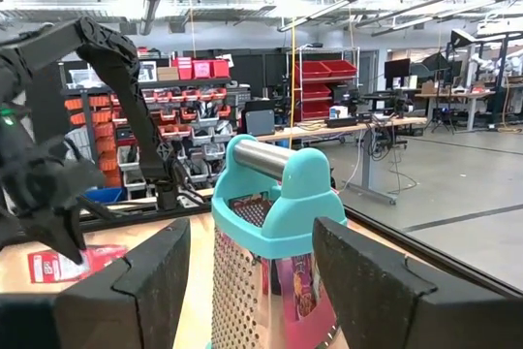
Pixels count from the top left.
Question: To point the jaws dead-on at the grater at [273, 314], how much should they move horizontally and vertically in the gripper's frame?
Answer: Move the gripper 2.7 cm to the right and 11.3 cm down.

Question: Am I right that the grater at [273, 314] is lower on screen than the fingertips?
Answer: Yes.

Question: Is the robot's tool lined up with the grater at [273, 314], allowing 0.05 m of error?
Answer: No.

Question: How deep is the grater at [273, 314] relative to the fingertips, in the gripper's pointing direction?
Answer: Looks like 7.6 cm.

